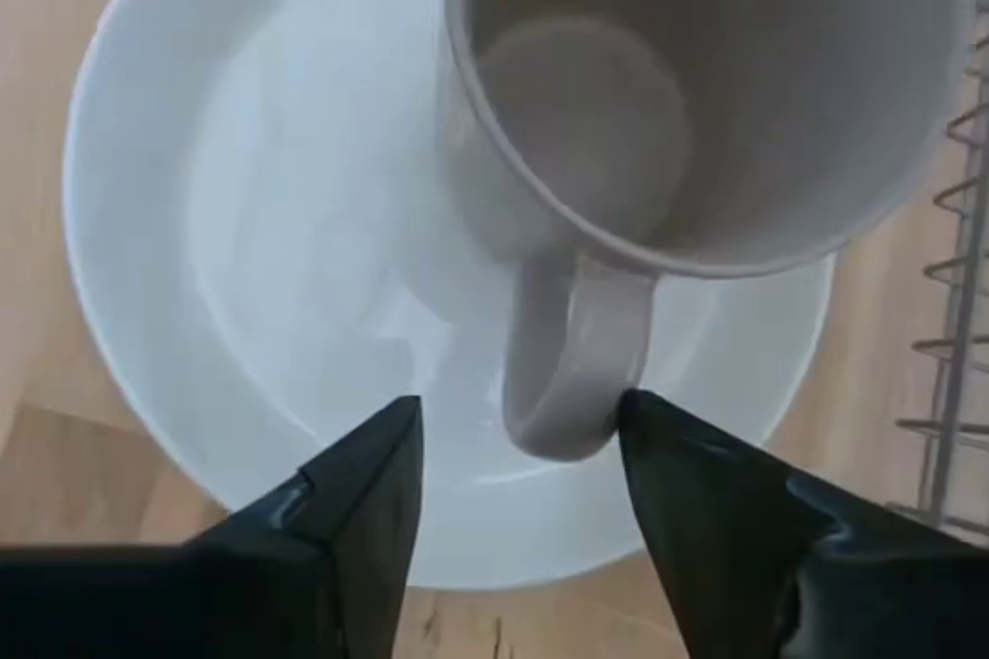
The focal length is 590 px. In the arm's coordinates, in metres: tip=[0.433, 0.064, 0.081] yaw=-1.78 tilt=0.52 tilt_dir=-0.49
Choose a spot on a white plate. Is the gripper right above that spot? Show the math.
White plate: at (293, 295)
Spot straight below the gripper: (510, 427)
Error right in the picture ≈ -0.052 m
Error up in the picture ≈ 0.040 m
Picture right, in the arm's axes = (cos(yaw), sin(yaw)) = (cos(-1.78), sin(-1.78)) = (-0.208, -0.978)
Picture up, in the arm's axes = (-sin(yaw), cos(yaw)) = (0.978, -0.208)
Move = error right · picture right + error up · picture up = -0.052 · (-0.208, -0.978) + 0.040 · (0.978, -0.208) = (0.050, 0.043) m
Target = tip + move = (0.433, 0.064) + (0.050, 0.043) = (0.483, 0.107) m
Distance to move = √(0.050² + 0.043²) = 0.066 m
Lined up (within 0.02 m)? 0.066 ≥ 0.02, so no
